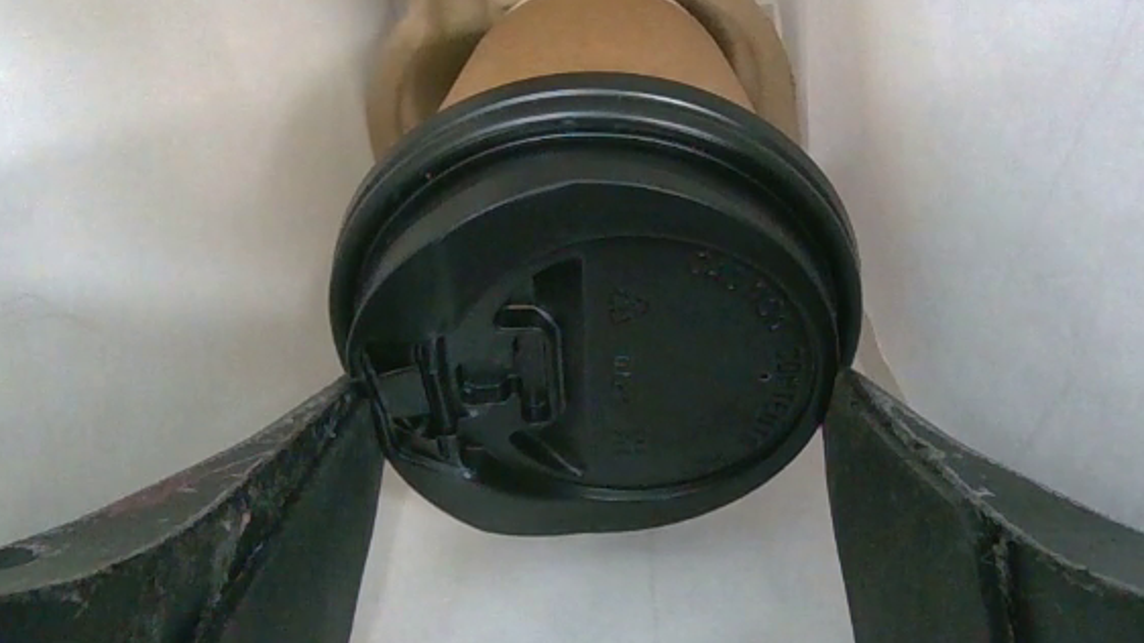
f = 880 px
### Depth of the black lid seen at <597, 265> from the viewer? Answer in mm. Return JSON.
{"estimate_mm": 131}

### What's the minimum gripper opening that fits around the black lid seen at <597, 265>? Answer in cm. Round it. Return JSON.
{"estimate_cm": 8}

